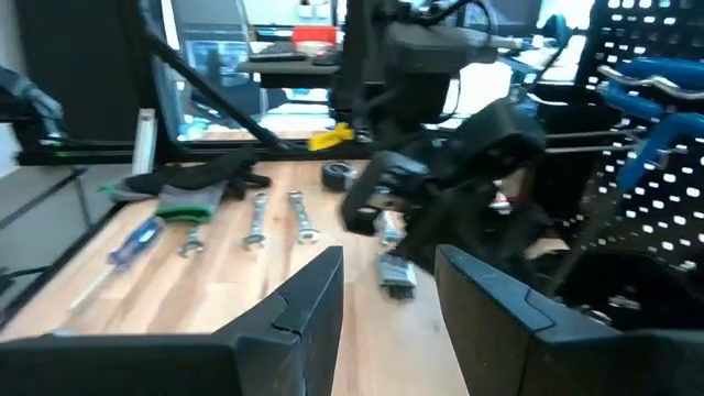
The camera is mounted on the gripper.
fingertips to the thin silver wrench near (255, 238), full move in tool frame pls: Left: 150 mm; down: 162 mm; forward: 335 mm
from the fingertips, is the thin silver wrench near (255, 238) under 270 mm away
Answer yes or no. No
